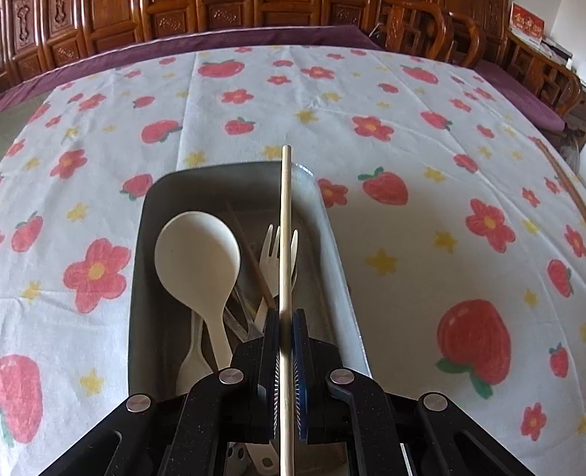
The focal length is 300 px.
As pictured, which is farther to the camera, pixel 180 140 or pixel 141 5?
pixel 141 5

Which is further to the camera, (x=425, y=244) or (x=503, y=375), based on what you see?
(x=425, y=244)

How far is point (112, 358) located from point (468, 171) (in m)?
0.418

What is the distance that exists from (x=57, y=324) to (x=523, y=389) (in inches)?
15.45

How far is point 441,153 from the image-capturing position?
33.7 centimetres

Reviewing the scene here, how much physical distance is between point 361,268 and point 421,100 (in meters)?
0.349

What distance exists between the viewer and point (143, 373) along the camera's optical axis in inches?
5.41

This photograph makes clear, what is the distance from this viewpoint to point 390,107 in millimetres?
392

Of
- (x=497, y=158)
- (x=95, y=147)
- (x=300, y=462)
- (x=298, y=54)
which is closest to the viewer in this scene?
(x=300, y=462)

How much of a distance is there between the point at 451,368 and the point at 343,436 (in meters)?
0.169

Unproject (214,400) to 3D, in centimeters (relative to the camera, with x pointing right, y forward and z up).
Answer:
(-2.0, 6.8, -4.2)

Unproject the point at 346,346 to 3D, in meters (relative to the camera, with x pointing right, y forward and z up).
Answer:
(0.032, 0.170, -0.065)

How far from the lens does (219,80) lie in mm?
409

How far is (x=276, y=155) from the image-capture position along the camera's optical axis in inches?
12.03

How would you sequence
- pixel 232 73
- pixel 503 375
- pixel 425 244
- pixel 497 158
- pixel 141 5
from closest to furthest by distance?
pixel 503 375, pixel 425 244, pixel 497 158, pixel 232 73, pixel 141 5

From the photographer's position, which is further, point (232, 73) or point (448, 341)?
point (232, 73)

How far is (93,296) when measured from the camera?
19.9 cm

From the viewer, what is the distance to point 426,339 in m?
0.201

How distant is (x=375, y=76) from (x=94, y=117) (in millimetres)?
465

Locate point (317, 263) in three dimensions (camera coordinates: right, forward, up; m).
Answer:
(0.019, 0.227, -0.019)

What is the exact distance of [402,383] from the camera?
18.1 centimetres

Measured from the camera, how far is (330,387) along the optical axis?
7.5cm

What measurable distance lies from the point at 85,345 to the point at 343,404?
20.2cm
